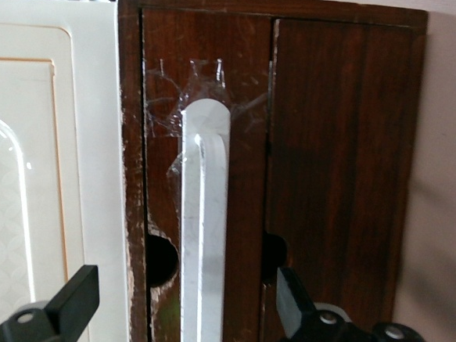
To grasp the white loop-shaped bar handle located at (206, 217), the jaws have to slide right.
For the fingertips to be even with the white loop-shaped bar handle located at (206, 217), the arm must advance 9 millimetres.
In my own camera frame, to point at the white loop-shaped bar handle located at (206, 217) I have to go up.
